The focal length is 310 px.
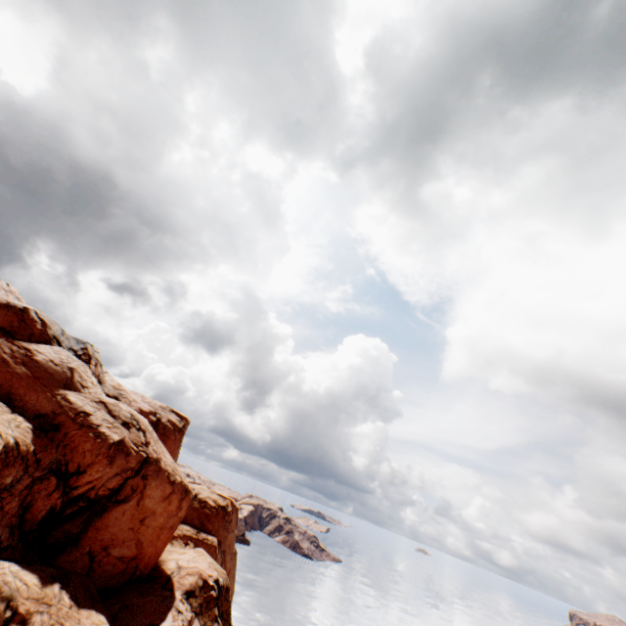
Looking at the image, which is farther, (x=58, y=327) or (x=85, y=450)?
(x=58, y=327)

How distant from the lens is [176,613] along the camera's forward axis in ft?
79.2

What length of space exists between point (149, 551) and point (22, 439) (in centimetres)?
1558

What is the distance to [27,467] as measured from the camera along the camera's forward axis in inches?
793

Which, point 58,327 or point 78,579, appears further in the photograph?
point 58,327

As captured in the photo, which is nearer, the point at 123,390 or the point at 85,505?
the point at 85,505

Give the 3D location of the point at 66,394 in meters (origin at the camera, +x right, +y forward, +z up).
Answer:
(-19.79, 25.08, -6.54)

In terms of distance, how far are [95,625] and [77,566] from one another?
8.01m

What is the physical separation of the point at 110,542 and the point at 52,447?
978 centimetres

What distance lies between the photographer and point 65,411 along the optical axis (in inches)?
944

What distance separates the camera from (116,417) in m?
28.3

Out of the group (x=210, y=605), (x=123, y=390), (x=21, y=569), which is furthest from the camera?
(x=123, y=390)

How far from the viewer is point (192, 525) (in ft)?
145

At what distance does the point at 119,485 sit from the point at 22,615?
11961mm

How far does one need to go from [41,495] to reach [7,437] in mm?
5467

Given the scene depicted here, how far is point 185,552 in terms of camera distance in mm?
33375

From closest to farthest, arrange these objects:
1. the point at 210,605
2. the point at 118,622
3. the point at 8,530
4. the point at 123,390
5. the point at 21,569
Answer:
the point at 21,569 < the point at 8,530 < the point at 118,622 < the point at 210,605 < the point at 123,390

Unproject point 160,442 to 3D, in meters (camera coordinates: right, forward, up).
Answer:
(-16.72, 34.41, -14.25)

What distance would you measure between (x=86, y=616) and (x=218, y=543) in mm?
31737

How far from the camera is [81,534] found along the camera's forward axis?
24.0 m

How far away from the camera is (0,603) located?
14.3 m

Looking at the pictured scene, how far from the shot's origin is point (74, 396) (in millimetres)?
25625

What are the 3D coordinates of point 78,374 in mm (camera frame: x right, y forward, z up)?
(-20711, 27672, -5405)
